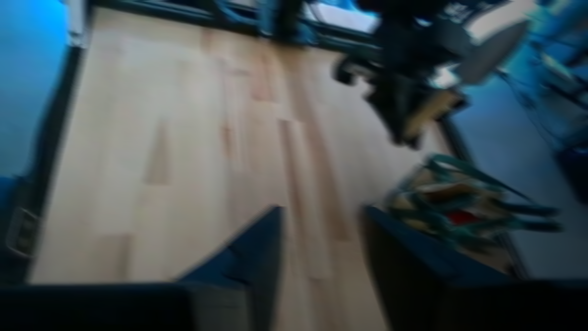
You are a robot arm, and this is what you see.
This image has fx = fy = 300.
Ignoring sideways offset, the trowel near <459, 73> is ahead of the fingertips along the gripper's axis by 26 centimeters.
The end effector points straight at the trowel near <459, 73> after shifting 17 centimeters right and 3 centimeters up.
